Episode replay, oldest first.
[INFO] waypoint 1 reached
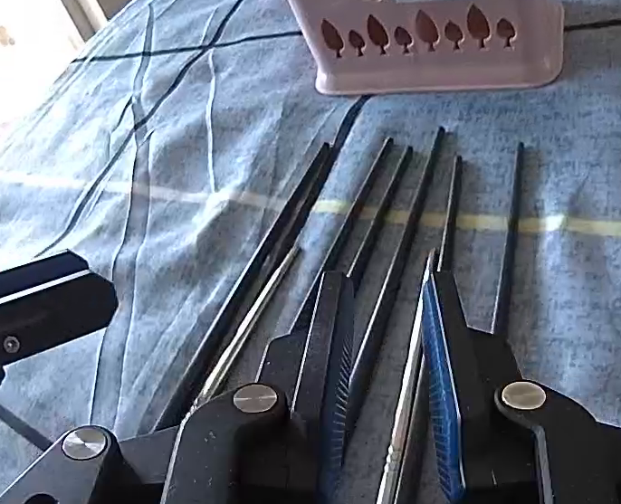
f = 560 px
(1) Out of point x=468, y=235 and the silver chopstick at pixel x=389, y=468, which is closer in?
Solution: silver chopstick at pixel x=389, y=468
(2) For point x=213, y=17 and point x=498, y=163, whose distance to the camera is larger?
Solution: point x=213, y=17
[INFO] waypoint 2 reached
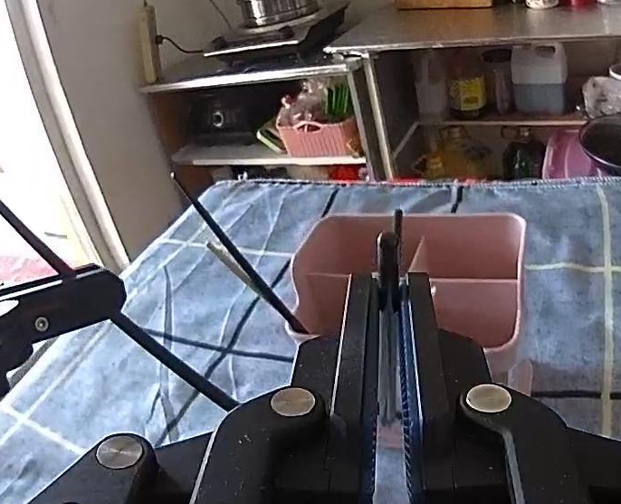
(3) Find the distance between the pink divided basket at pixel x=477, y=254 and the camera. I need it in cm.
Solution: 37.2
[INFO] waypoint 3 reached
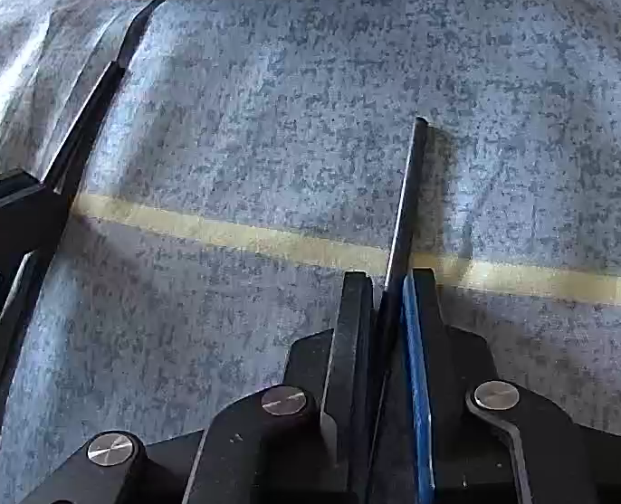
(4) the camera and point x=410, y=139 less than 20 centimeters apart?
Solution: Yes
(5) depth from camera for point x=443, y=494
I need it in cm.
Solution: 7.0
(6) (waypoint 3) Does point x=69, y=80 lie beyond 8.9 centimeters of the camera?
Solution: Yes
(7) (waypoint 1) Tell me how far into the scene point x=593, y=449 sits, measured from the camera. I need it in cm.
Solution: 6.8
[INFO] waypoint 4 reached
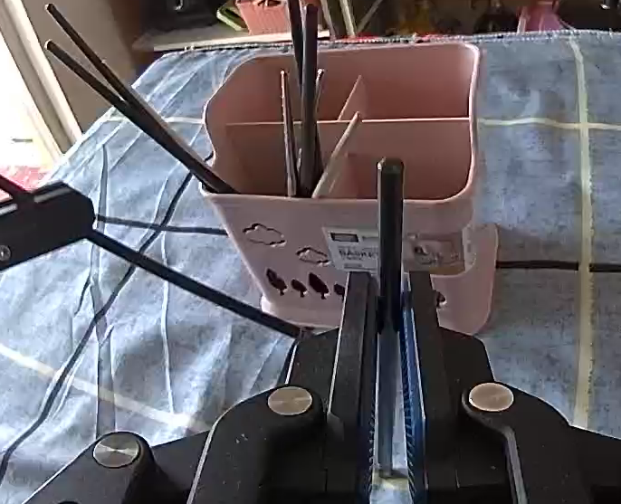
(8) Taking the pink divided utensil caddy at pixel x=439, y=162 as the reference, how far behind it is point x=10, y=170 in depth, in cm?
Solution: 188.1
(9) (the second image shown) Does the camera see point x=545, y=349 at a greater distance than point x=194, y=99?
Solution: No
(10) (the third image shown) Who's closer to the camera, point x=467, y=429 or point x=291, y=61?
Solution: point x=467, y=429
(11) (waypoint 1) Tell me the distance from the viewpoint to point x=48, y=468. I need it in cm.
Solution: 6.9
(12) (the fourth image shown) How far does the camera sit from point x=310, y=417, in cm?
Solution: 8.1
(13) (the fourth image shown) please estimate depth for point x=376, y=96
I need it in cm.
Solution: 32.1
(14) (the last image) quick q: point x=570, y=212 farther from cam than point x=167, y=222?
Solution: No
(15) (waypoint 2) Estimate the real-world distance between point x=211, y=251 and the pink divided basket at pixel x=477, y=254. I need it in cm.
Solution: 38.7
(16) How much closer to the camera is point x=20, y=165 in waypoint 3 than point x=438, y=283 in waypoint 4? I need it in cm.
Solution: 11.8
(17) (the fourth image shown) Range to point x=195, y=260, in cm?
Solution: 42.6
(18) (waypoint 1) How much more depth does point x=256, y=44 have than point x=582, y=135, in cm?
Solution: 16.1
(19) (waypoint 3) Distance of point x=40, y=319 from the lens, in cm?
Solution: 15.4
